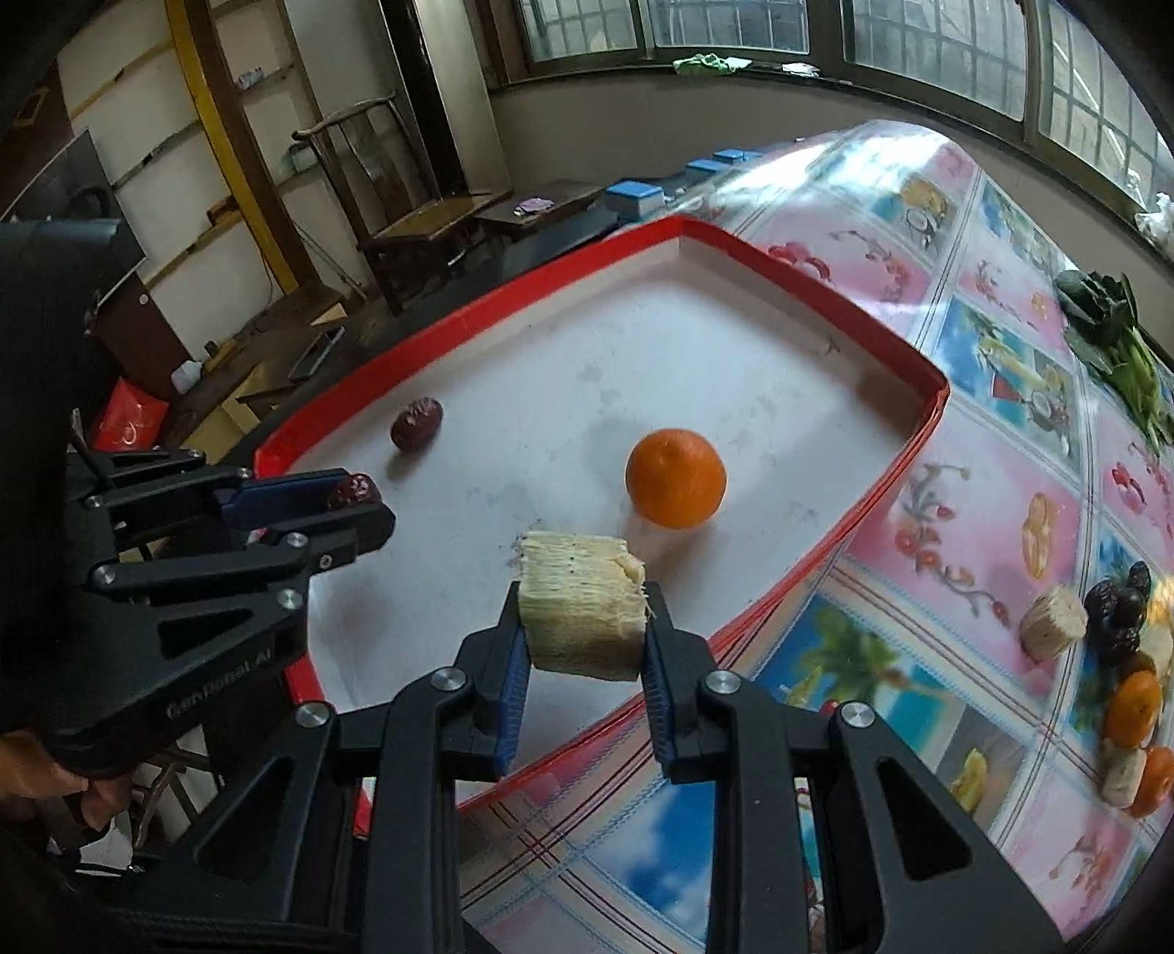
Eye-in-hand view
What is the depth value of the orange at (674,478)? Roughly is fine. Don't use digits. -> Fifteen centimetres
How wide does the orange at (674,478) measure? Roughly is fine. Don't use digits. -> Three centimetres
